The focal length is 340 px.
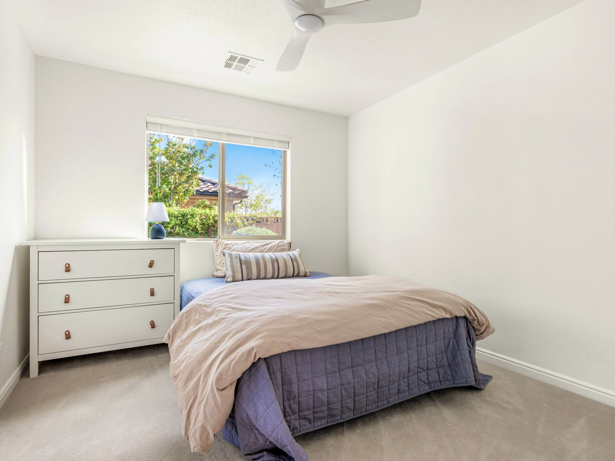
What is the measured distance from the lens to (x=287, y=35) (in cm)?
245

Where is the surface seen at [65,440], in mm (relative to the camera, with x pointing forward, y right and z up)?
(1564, -1128, -979)

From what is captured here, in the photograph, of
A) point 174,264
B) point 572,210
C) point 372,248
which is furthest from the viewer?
point 372,248

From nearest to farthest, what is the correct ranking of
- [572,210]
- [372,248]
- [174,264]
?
[572,210] → [174,264] → [372,248]

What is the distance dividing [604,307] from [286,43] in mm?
2697

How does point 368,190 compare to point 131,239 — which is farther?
point 368,190

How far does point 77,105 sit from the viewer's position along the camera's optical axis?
9.34 ft

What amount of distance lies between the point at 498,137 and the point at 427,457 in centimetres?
220

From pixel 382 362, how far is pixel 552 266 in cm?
137

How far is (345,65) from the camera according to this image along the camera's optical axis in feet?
9.44

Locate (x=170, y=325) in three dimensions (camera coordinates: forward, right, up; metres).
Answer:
(2.72, -1.11, -0.76)

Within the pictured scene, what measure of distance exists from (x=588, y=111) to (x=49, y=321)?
3713 millimetres

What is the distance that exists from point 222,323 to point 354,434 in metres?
0.83

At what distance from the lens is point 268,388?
139cm

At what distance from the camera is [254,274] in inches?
118

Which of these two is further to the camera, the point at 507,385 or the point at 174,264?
the point at 174,264

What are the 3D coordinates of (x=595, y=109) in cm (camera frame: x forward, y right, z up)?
(205, 171, 72)

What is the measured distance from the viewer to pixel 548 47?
7.44 ft

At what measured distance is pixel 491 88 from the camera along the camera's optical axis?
2.62m

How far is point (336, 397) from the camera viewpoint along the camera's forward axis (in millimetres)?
1619

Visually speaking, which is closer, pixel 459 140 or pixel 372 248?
pixel 459 140

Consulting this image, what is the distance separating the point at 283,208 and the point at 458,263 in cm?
198

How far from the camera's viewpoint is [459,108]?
2.87 metres
